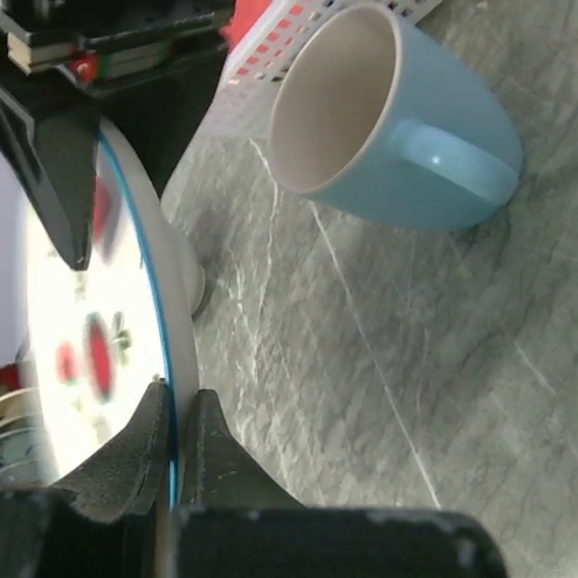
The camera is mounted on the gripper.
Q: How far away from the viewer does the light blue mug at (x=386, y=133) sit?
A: 20.1 centimetres.
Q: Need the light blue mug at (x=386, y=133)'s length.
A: 12.0 centimetres.
